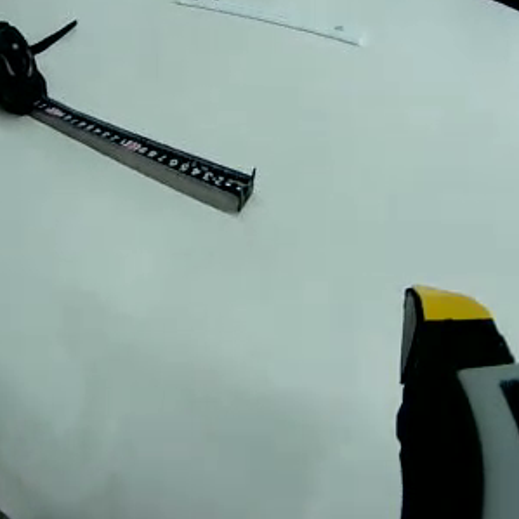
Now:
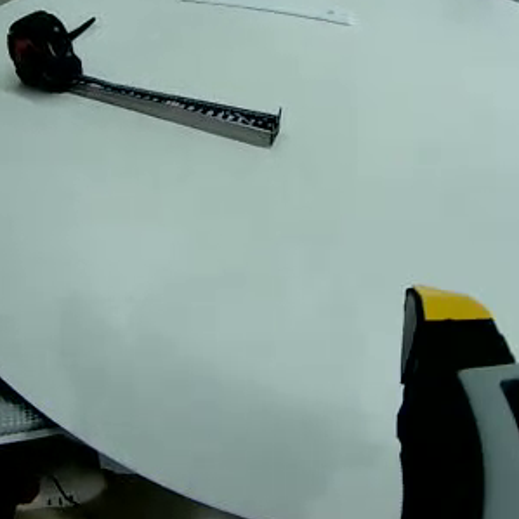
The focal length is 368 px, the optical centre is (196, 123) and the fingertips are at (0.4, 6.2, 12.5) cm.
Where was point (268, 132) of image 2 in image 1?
[236, 197]
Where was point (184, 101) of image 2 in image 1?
[147, 143]
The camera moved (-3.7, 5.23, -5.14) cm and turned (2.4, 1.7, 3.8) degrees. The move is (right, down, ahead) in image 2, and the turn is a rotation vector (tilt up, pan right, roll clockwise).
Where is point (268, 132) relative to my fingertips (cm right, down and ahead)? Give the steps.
Same point in image 1: (236, 197)
Lens distortion: small
With the camera's turn undone = (236, 197) rotated by (-2.4, -1.7, -3.8) degrees = (231, 210)
Parallax in y = 210 - 132 = 78 px
Pixels from centre = 210 - 123 = 87 px
Depth = (focal length × move down - pixels from centre × move ahead) / parallax = (368 × 5.23 - 87 × (-5.14)) / 78 = (1924.64 - (-447.18)) / 78 = 2371.82 / 78 = 30.4 cm
Right of the camera = (x - centre x) × depth / focal length = (268 - 196) × 30.4 / 368 = 5.9 cm
Down from the camera = (y - centre y) × depth / focal length = (132 - 123) × 30.4 / 368 = 0.7 cm
Offset = (right, down, depth) - fingertips = (5.9, 0.7, 30.4) - (0.4, 6.2, 12.5) = (5.5, -5.5, 17.9) cm
If I closed now, would that point be between the fingertips? no
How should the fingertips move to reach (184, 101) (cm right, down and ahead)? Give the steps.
Same point in image 1: (147, 143)
Lens distortion: small
With the camera's turn undone = (147, 143) rotated by (-2.4, -1.7, -3.8) degrees = (138, 162)
Parallax in y = 162 - 101 = 61 px
Pixels from centre = 162 - 123 = 39 px
Depth = (focal length × move down - pixels from centre × move ahead) / parallax = (368 × 5.23 - 39 × (-5.14)) / 61 = (1924.64 - (-200.46)) / 61 = 2125.1 / 61 = 34.8 cm
Right of the camera = (x - centre x) × depth / focal length = (184 - 196) × 34.8 / 368 = -1.1 cm
Down from the camera = (y - centre y) × depth / focal length = (101 - 123) × 34.8 / 368 = -2.1 cm
Offset = (right, down, depth) - fingertips = (-1.1, -2.1, 34.8) - (0.4, 6.2, 12.5) = (-1.5, -8.3, 22.3) cm
If I closed now, would that point be between the fingertips? no
